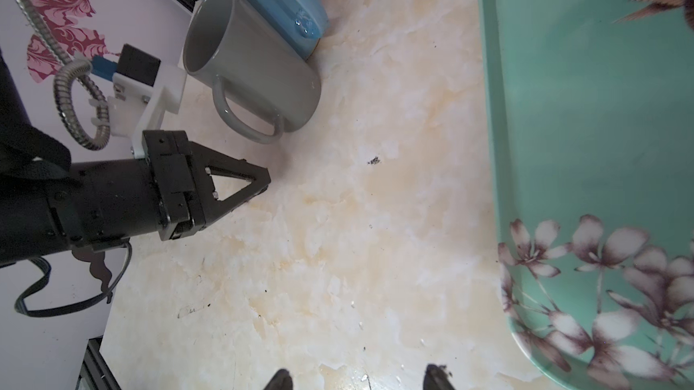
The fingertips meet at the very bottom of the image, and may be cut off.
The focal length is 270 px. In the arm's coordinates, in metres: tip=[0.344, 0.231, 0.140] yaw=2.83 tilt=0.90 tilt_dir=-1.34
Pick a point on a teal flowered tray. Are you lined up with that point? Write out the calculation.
Teal flowered tray: at (619, 98)
Where the gripper would land, going straight down: (447, 342)
Error right in the picture ≈ 0.119 m
Error up in the picture ≈ 0.137 m
Picture right, in the arm's axes = (cos(yaw), sin(yaw)) = (cos(2.83), sin(2.83)) = (-0.952, 0.307)
Picture up, in the arm's axes = (-sin(yaw), cos(yaw)) = (-0.307, -0.952)
Move = error right · picture right + error up · picture up = 0.119 · (-0.952, 0.307) + 0.137 · (-0.307, -0.952) = (-0.155, -0.094) m
Goal = tip + move = (0.344, 0.231) + (-0.155, -0.094) = (0.189, 0.137) m
Distance to move = √((-0.155)² + (-0.094)²) = 0.181 m
Lined up (within 0.02 m)? 0.181 ≥ 0.02, so no
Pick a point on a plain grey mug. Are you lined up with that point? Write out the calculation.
Plain grey mug: at (239, 57)
Where the gripper would land, going straight down: (447, 342)
Error right in the picture ≈ -0.132 m
Error up in the picture ≈ 0.222 m
Picture right, in the arm's axes = (cos(yaw), sin(yaw)) = (cos(2.83), sin(2.83)) = (-0.952, 0.307)
Picture up, in the arm's axes = (-sin(yaw), cos(yaw)) = (-0.307, -0.952)
Move = error right · picture right + error up · picture up = -0.132 · (-0.952, 0.307) + 0.222 · (-0.307, -0.952) = (0.058, -0.252) m
Goal = tip + move = (0.344, 0.231) + (0.058, -0.252) = (0.402, -0.021) m
Distance to move = √(0.058² + (-0.252)²) = 0.259 m
Lined up (within 0.02 m)? 0.259 ≥ 0.02, so no
